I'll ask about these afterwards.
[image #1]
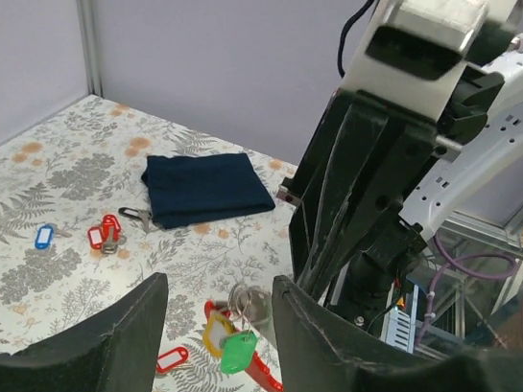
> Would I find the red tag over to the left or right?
left
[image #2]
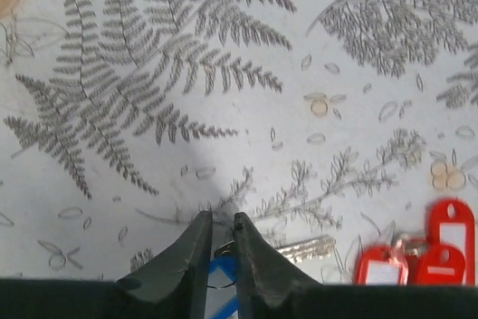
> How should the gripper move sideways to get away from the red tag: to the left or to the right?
left
